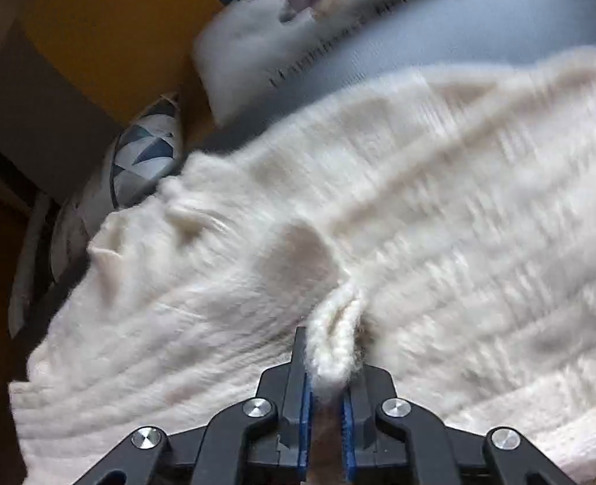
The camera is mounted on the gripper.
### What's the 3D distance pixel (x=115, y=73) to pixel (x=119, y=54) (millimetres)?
49 millimetres

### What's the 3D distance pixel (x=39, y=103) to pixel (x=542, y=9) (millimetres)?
1040 millimetres

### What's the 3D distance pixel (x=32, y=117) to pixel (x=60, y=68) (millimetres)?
187 millimetres

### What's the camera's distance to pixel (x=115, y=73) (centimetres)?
69.1 centimetres

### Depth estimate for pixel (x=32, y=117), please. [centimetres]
74.2 centimetres

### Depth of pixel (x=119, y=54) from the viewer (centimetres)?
66.0 centimetres

